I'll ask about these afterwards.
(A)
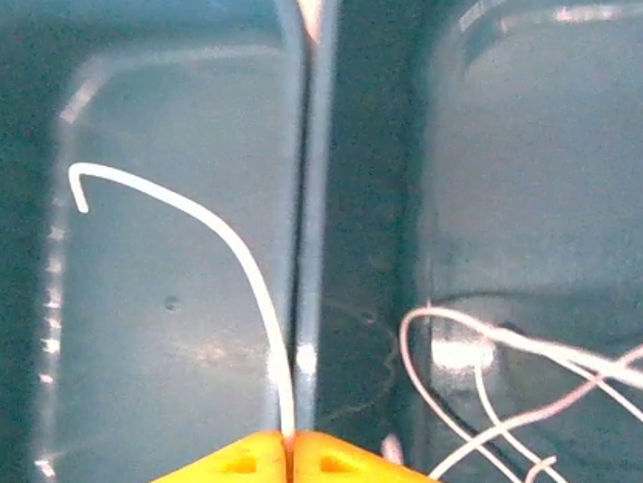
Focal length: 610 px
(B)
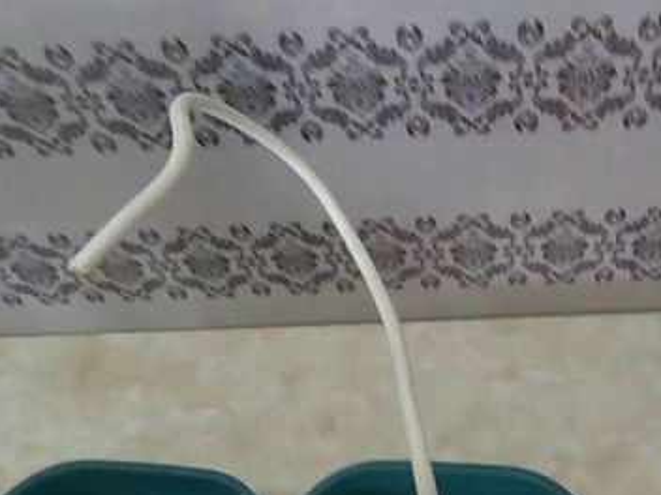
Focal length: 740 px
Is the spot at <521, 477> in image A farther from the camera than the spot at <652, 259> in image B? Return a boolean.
false
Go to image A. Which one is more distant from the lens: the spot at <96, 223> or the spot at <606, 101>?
spot at <96, 223>
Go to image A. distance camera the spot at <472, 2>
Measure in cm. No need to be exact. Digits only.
20
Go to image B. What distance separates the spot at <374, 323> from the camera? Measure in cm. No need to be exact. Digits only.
54
